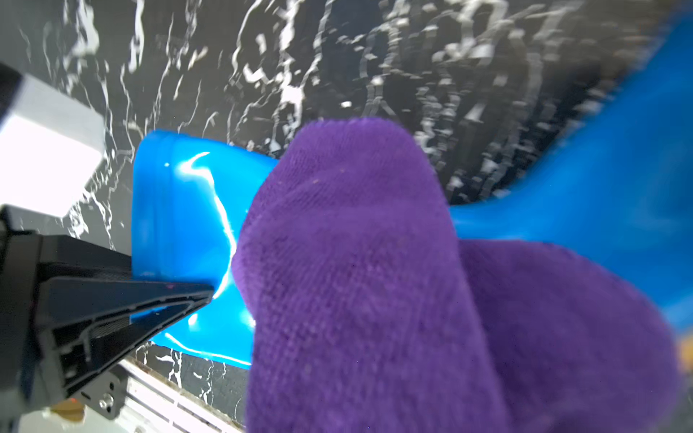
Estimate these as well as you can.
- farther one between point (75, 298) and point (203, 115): point (203, 115)
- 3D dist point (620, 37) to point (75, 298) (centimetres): 29.6
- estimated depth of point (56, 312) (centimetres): 9.0
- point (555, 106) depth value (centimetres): 14.9
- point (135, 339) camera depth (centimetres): 12.9
